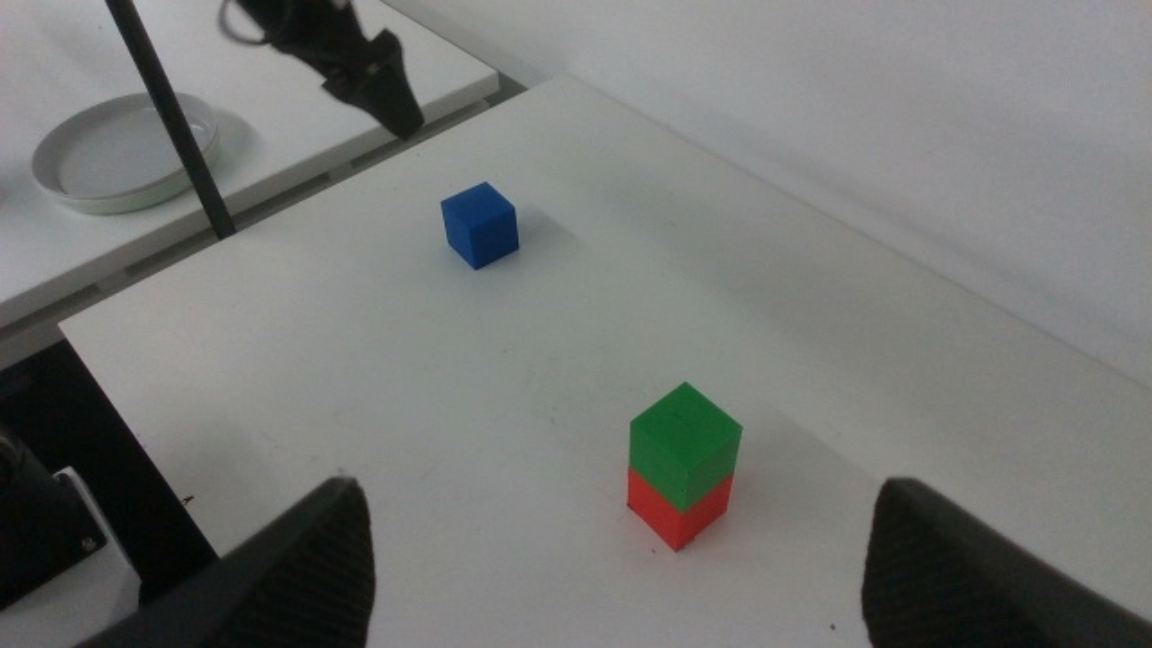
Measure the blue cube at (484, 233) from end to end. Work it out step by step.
Real span ~ 6.6 cm
Endpoints: (466, 192), (496, 259)
Span in the image = sqrt((496 - 466)**2 + (259 - 192)**2) = 73 px
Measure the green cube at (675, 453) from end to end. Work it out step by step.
Real span ~ 6.6 cm
Endpoints: (648, 480), (720, 409)
Span in the image = sqrt((720 - 648)**2 + (480 - 409)**2) = 101 px
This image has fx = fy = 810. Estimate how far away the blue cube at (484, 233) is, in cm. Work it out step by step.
Depth = focal length * real span / span in the image = 810 * 6.6 / 73 = 73.2 cm
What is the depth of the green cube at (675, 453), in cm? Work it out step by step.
Depth = focal length * real span / span in the image = 810 * 6.6 / 101 = 52.9 cm
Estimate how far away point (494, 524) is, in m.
0.574
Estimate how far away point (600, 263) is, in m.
0.744
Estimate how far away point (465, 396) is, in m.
0.649
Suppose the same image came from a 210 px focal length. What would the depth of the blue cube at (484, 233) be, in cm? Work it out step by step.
Depth = focal length * real span / span in the image = 210 * 6.6 / 73 = 19.0 cm
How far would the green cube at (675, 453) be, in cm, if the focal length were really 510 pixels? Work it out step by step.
Depth = focal length * real span / span in the image = 510 * 6.6 / 101 = 33.3 cm
